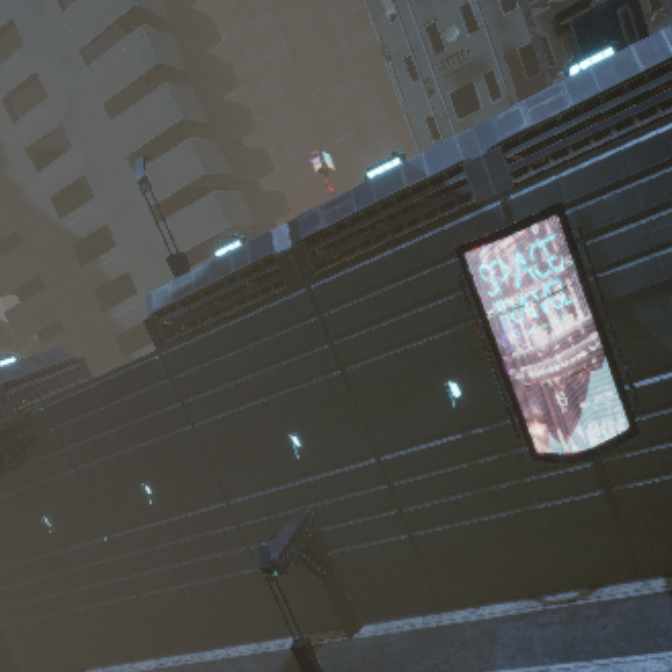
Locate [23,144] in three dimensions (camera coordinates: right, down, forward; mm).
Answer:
(-18623, -11226, 38519)

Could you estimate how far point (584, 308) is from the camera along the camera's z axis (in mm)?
19551

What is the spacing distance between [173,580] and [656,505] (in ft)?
55.5

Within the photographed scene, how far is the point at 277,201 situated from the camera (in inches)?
1802

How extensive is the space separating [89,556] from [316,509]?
1066cm

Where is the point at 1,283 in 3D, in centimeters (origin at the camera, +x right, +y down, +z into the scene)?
(-2185, -342, 4074)

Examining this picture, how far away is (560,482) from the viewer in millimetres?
20481

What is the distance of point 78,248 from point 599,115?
29.8m

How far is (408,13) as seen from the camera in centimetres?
3290

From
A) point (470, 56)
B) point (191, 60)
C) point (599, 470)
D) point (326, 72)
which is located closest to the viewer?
point (599, 470)

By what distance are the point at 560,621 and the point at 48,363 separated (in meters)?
21.5

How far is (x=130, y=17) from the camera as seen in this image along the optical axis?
36.6 meters

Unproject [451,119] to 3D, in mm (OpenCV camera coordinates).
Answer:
(4826, -9365, 32834)

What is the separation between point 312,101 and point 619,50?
1961 inches

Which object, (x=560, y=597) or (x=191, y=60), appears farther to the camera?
(x=191, y=60)

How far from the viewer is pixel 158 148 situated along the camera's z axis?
37.1 meters

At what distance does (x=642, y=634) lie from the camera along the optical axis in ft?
59.3

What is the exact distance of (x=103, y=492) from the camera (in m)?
24.9

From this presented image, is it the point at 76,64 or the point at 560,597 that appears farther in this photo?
the point at 76,64

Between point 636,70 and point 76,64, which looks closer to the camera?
point 636,70

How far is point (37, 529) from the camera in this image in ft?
85.9

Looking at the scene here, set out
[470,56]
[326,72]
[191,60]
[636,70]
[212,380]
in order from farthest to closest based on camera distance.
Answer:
[326,72] → [191,60] → [470,56] → [212,380] → [636,70]

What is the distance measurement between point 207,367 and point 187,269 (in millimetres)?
4661
